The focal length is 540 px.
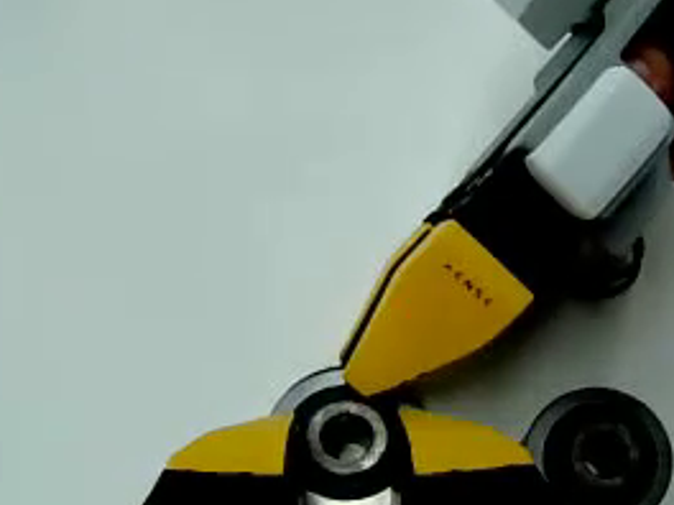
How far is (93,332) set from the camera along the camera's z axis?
6.84 inches

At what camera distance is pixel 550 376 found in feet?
0.509

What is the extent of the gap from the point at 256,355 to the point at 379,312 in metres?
0.057

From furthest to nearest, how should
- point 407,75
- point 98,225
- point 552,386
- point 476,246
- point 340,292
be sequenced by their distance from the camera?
point 407,75, point 98,225, point 340,292, point 552,386, point 476,246

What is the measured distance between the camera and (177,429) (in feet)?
0.494

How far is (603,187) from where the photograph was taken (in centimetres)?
10.5

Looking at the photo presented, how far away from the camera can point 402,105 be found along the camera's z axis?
9.86 inches

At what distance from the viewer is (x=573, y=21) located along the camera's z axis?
15.0 centimetres

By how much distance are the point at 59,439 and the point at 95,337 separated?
0.039 m

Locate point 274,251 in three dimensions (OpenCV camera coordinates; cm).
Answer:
(-2.3, 0.0, 19.5)

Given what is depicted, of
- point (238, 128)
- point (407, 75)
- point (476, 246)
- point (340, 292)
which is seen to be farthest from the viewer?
point (407, 75)

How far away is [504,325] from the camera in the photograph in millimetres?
121

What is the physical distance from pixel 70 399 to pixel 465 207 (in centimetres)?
13.4

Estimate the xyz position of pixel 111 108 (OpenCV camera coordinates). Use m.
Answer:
(-0.121, -0.074, 0.264)

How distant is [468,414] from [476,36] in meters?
0.230

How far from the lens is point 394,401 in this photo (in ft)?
0.446

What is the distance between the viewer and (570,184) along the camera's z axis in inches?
4.20

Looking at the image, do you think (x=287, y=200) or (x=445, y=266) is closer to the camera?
(x=445, y=266)

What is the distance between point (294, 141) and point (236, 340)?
10.2cm

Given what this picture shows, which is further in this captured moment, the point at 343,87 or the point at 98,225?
the point at 343,87

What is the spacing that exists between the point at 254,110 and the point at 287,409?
16.3 cm

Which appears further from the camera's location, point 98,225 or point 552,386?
point 98,225

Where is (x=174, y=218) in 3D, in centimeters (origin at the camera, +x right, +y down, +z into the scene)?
(-6.4, -1.3, 20.8)
